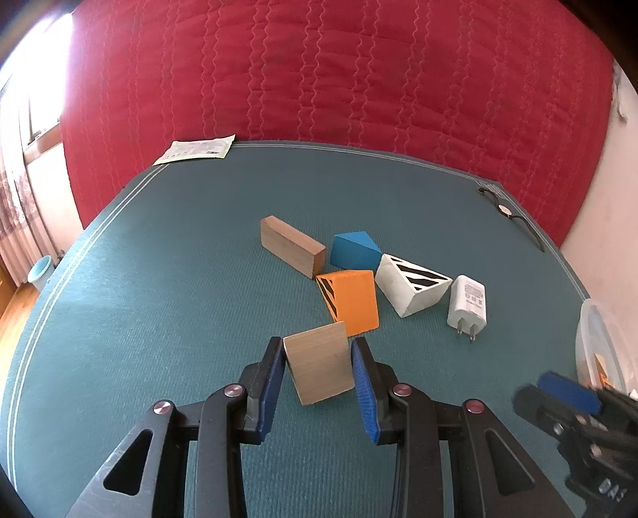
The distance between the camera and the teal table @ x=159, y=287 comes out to 17.3 cm.
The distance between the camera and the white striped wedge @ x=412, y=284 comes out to 16.1 cm.
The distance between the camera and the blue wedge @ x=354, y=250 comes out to 18.9 cm.
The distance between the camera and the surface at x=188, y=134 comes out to 40.2 cm.
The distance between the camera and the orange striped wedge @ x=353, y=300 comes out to 16.3 cm.
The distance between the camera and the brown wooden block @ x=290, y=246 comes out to 18.7 cm.
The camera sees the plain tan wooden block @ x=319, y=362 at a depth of 11.3 cm.
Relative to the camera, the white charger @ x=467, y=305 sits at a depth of 16.4 cm.
